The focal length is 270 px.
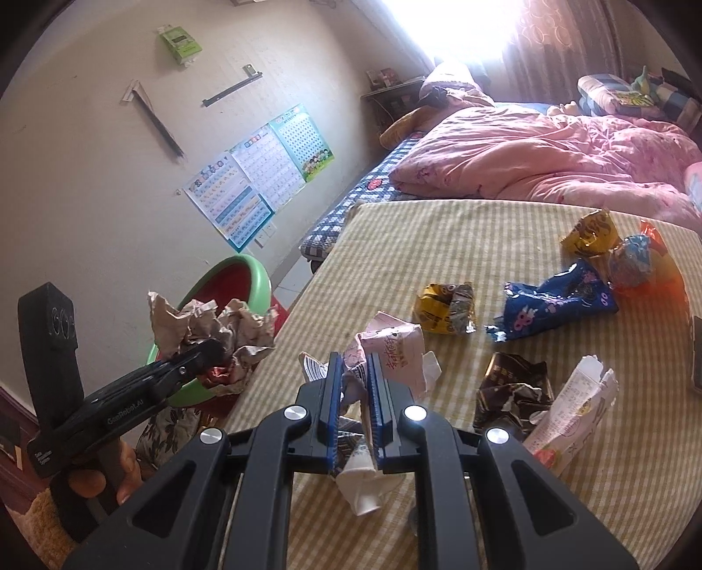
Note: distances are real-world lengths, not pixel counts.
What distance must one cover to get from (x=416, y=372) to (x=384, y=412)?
0.054 m

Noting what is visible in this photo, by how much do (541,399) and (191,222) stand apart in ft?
5.563

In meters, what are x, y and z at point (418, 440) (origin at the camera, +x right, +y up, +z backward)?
(0.019, -0.041, -0.066)

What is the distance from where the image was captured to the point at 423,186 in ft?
3.026

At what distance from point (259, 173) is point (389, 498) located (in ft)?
6.170

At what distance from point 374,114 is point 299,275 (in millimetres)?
1897

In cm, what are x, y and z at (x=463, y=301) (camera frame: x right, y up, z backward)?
(9.3, -0.5, -21.2)

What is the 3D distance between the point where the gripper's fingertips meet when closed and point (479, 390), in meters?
0.087

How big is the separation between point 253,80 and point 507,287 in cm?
208.2

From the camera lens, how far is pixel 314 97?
5.841ft

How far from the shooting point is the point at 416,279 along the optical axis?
27.9 centimetres

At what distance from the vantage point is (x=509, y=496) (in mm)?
40

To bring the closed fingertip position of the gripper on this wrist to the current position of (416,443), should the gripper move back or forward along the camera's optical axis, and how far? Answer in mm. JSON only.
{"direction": "back", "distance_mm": 63}

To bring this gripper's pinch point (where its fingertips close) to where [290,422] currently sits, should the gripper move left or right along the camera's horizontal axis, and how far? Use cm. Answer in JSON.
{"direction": "left", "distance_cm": 1.9}

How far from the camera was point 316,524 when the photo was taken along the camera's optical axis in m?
0.158

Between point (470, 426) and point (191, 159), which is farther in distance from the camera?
point (191, 159)

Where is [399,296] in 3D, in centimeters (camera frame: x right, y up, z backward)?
(4.9, -0.1, -27.4)

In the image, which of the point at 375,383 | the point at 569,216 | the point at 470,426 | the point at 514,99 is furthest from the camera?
the point at 514,99

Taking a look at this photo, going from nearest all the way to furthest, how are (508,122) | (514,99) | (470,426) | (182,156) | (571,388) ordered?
(571,388) < (470,426) < (508,122) < (182,156) < (514,99)

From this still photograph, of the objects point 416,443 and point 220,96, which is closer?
point 416,443

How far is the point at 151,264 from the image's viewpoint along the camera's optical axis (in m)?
1.206

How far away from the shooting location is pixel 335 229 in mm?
1044

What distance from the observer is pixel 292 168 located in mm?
1815

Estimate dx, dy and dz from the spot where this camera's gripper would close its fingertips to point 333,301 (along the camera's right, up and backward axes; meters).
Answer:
(-0.022, 0.030, -0.182)

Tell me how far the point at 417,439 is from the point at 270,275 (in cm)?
188.6

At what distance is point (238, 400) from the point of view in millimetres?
274
